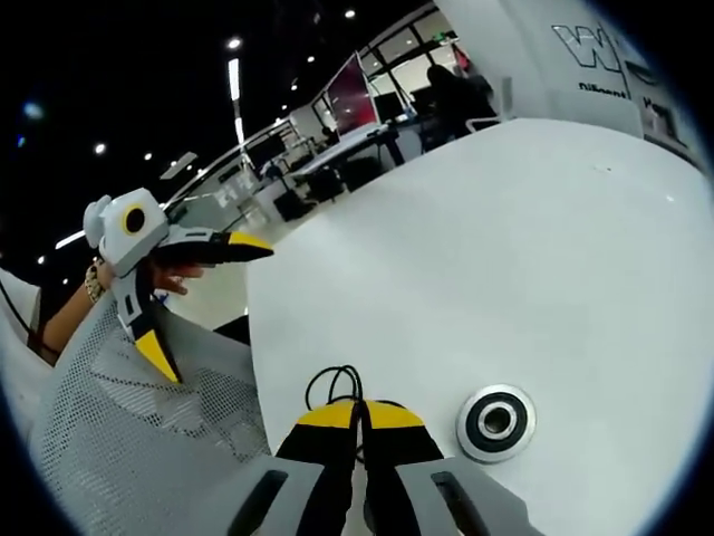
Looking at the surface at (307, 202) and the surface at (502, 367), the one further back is the surface at (307, 202).
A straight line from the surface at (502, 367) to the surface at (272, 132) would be 227.9 inches long.
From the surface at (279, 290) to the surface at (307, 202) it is 142.6 inches.
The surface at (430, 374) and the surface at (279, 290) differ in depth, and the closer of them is the surface at (430, 374).
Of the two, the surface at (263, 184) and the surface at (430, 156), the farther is the surface at (263, 184).
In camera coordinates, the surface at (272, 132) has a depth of 168.5 inches.
